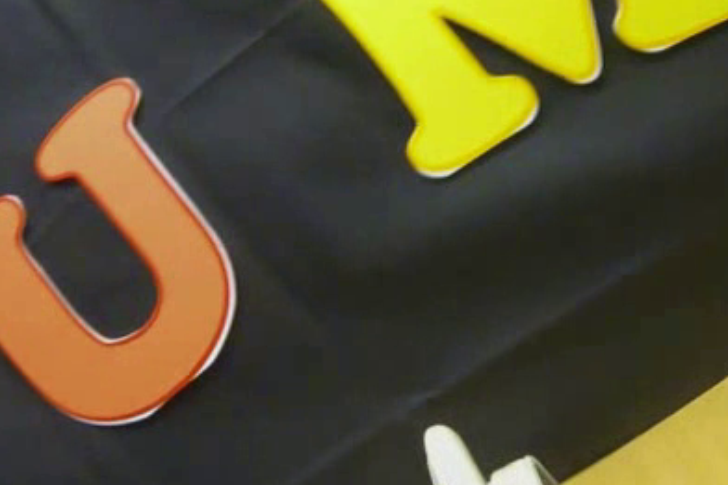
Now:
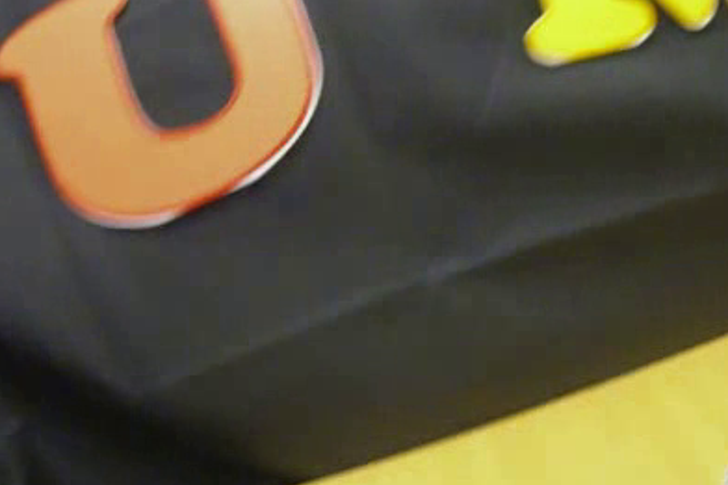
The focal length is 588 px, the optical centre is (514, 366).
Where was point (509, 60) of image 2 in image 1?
[401, 184]
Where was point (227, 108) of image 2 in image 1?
[158, 306]
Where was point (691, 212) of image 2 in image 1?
[640, 283]
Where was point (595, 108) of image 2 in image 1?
[506, 205]
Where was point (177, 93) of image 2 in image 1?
[108, 299]
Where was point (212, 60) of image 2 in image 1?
[125, 260]
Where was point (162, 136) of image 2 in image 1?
[114, 343]
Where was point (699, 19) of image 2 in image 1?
[587, 70]
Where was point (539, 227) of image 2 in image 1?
[488, 341]
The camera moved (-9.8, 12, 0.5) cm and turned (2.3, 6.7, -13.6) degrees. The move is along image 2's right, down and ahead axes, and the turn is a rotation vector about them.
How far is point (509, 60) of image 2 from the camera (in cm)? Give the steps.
In image 1: (401, 184)
Lens distortion: too large to triangulate
Estimated depth: about 42.3 cm
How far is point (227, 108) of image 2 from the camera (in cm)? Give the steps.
In image 1: (158, 306)
Lens distortion: too large to triangulate
Estimated depth: about 39.8 cm
